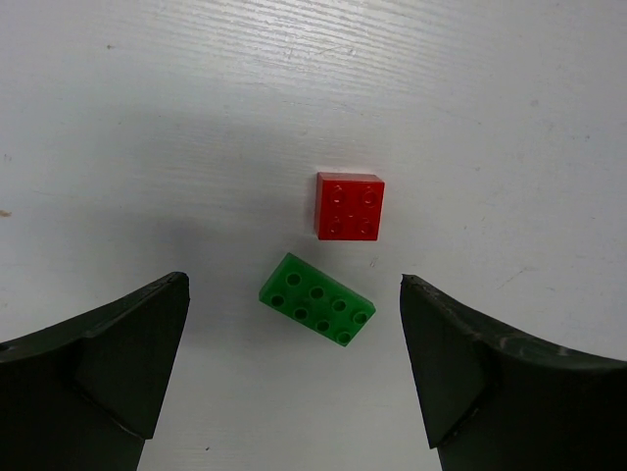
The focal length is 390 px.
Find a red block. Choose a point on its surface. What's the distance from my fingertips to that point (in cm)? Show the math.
Where the fingertips would meet: at (292, 282), depth: about 14.9 cm
Red block: at (349, 198), depth: about 19.3 cm
Forward = object depth - fingertip depth = 19.3 - 14.9 = 4.4 cm
Right of the fingertips: about 2.7 cm
Down from the fingertips: about -3.7 cm
Distance = sqrt(forward^2 + right^2 + down^2) = sqrt(4.4^2 + 2.7^2 + (-3.7)^2) = 6.4 cm
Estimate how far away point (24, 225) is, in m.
0.199
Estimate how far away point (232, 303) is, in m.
0.228
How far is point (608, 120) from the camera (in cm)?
21.1
